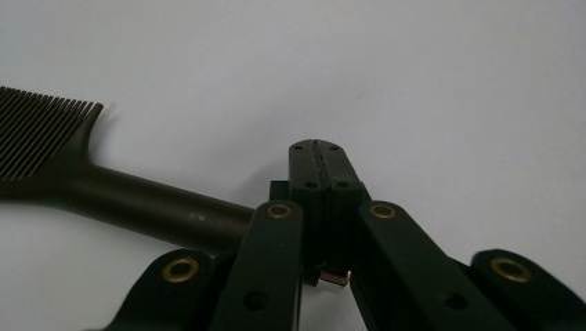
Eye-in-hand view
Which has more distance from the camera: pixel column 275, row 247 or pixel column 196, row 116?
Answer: pixel column 196, row 116
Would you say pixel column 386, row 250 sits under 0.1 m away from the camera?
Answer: Yes
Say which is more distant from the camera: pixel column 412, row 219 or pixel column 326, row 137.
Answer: pixel column 326, row 137
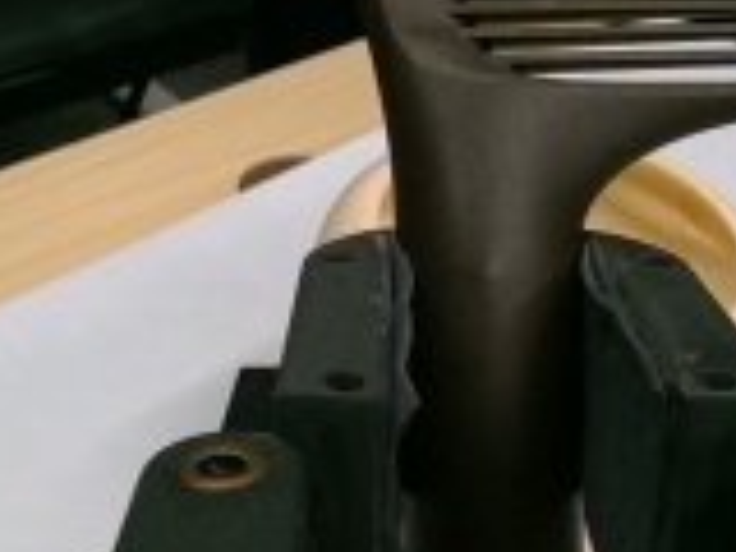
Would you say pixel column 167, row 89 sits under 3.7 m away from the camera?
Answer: Yes
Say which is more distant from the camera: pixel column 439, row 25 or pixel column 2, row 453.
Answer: pixel column 2, row 453
